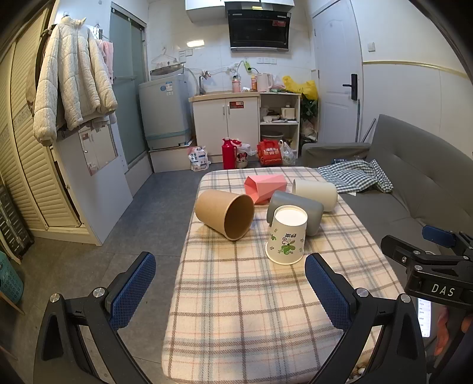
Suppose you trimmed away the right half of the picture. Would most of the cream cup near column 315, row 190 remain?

no

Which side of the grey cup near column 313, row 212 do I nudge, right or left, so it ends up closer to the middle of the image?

right

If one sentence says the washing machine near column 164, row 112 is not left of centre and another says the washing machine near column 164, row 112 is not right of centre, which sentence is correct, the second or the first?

the second

